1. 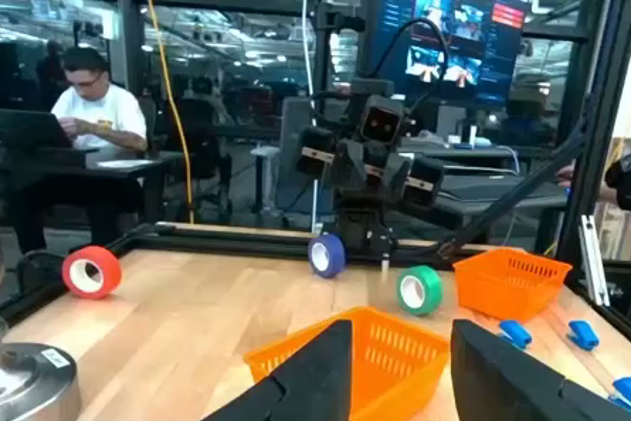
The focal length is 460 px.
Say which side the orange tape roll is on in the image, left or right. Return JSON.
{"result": "left"}
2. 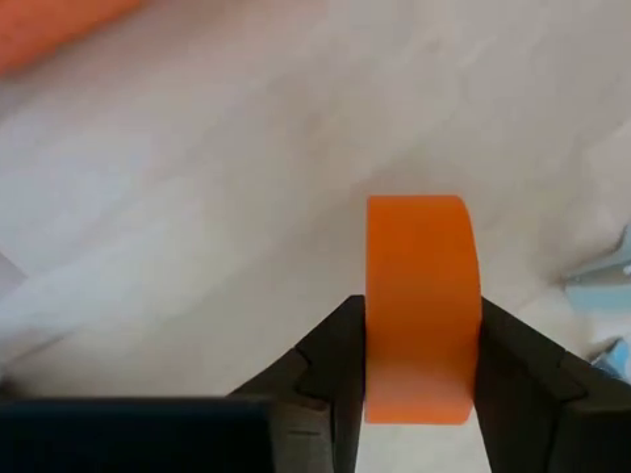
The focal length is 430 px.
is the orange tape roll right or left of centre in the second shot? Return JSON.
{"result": "right"}
